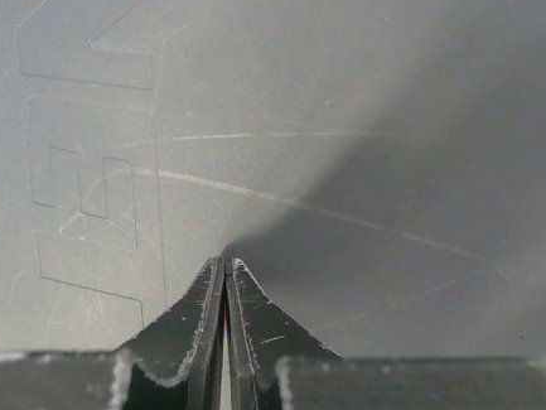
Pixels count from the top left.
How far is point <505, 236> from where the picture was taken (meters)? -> Depth: 0.139 meters.
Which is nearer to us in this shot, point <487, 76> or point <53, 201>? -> Pretty sure it's point <487, 76>.
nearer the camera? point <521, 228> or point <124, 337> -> I'd say point <521, 228>.
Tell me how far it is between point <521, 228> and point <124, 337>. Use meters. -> It comes to 0.128 meters.
